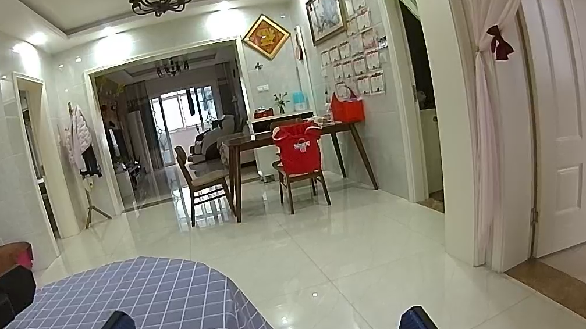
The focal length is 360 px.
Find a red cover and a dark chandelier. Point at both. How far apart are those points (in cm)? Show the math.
Red cover: pixel (296, 140), depth: about 300.7 cm
Dark chandelier: pixel (141, 4), depth: about 277.4 cm
Difference across the image: about 195.8 cm
Depth difference = 300.7 - 277.4 = 23.3 cm
Distance = sqrt(difference across the image^2 + depth difference^2) = sqrt(195.8^2 + 23.3^2) = 197.2 cm
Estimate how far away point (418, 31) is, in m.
2.424
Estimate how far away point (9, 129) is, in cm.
275.7
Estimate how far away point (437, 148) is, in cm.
281.0
